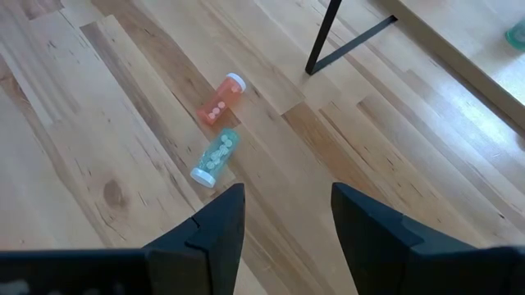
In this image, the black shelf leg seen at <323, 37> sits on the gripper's right.
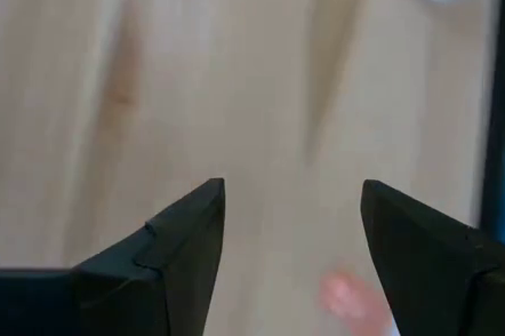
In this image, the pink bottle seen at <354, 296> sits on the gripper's right.
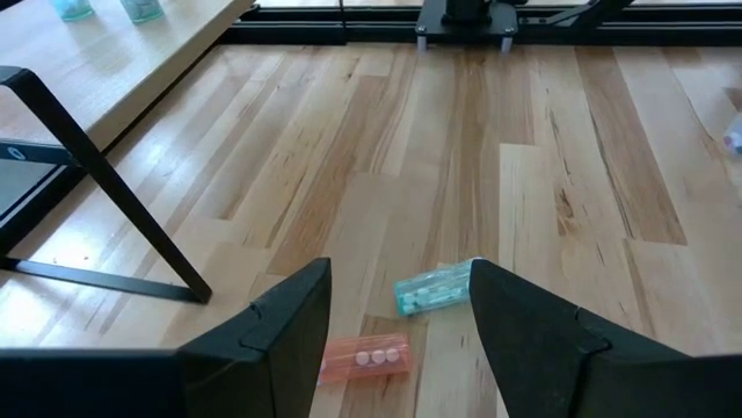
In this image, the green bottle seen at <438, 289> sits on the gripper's right.
